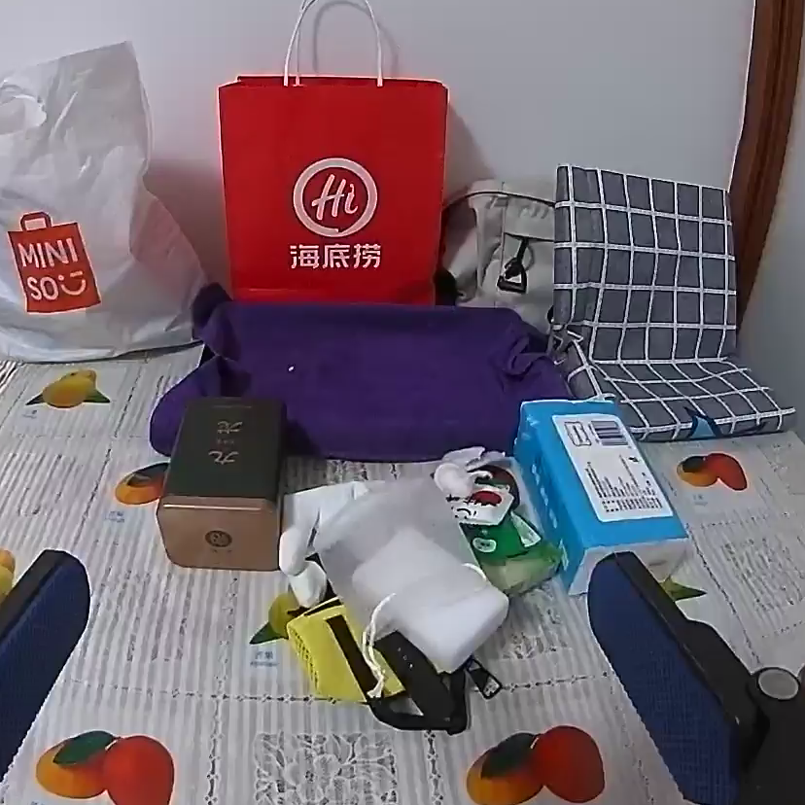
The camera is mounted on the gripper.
Determine whether the brown box is wider than 100 mm. no
i need the depth for the brown box
(in millimeters) Roughly is fine. 381
Where along the depth axis is the purple cloth, counting from the camera, in millimeters? Roughly is fine. 589
What's the depth to the red paper bag, in millimeters? Roughly is fine. 584
